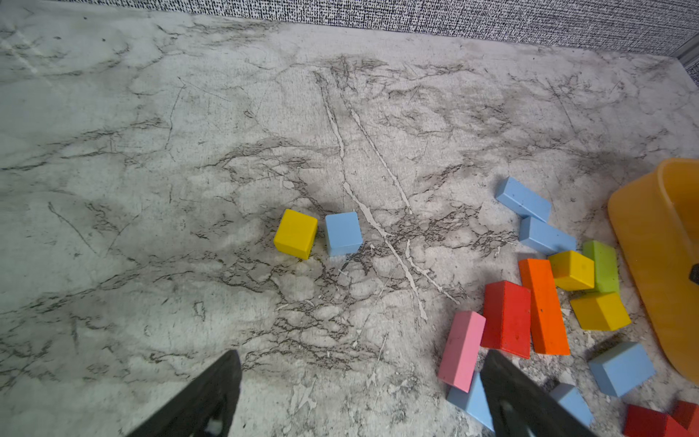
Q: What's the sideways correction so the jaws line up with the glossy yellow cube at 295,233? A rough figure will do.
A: 5 centimeters left.
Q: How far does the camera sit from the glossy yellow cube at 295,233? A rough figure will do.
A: Maybe 21 centimeters.
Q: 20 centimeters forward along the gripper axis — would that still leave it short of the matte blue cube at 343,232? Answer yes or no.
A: No
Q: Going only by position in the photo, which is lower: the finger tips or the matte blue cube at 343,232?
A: In the photo, the finger tips appear lower than the matte blue cube at 343,232.
